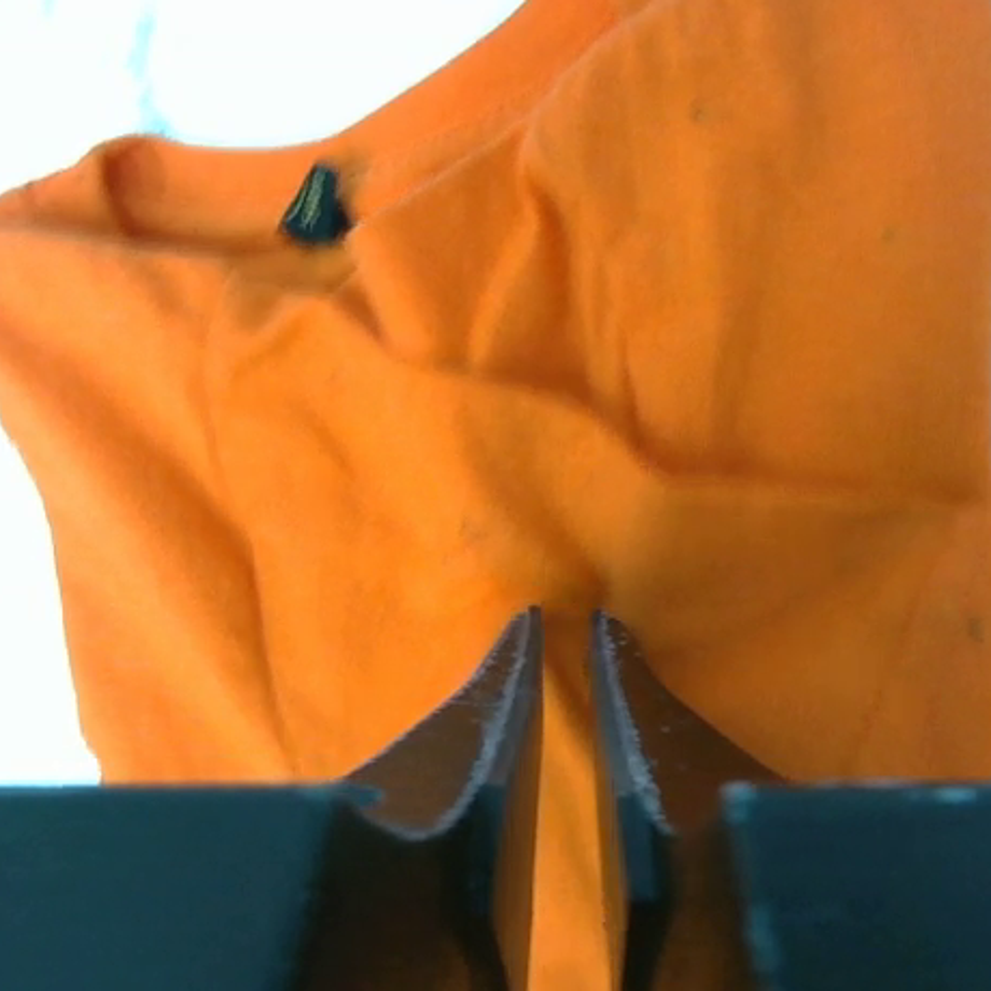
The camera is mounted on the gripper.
Horizontally, the orange cloth at (638, 350) is offset from the gripper to the right.
